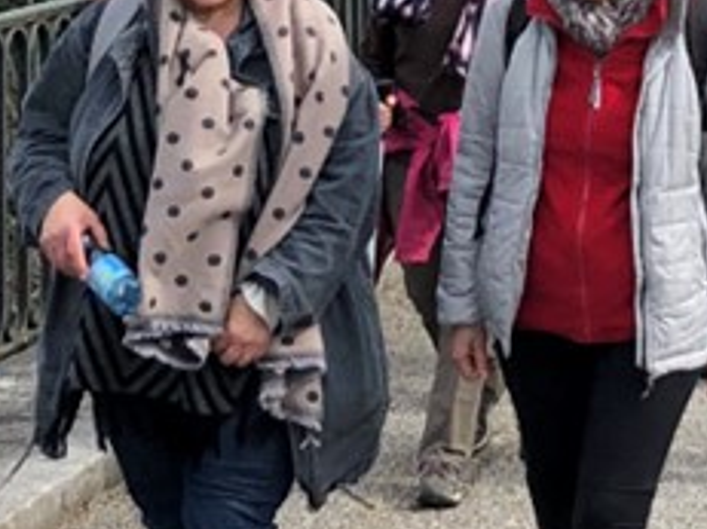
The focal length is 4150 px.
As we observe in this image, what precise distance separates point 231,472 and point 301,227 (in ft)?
1.36

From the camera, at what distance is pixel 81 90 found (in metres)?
6.76

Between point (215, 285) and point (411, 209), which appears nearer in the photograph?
point (215, 285)

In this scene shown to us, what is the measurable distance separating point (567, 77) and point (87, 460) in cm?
327

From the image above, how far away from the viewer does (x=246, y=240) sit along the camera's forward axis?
21.8 feet

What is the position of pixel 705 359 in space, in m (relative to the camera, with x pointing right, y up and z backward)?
(0.56, -0.15, -6.65)

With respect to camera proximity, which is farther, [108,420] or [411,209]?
[411,209]

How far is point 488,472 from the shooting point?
33.3 ft

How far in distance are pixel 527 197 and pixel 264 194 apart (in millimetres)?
421

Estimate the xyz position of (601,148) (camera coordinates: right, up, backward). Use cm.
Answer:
(40, 19, -670)

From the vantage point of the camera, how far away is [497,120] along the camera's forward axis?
22.2 ft

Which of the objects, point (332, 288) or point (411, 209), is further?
point (411, 209)

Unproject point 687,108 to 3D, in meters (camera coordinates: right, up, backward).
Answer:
(0.54, 0.25, -6.67)

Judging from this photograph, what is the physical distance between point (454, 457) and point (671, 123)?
3260 millimetres

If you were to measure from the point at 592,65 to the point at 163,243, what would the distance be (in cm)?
76

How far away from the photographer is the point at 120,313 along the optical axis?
655 centimetres

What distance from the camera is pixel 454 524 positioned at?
949 cm

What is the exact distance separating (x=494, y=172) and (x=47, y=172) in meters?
0.72

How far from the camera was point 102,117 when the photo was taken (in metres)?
6.66

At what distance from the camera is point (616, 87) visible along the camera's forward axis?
264 inches

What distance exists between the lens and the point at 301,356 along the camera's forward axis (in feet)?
21.9
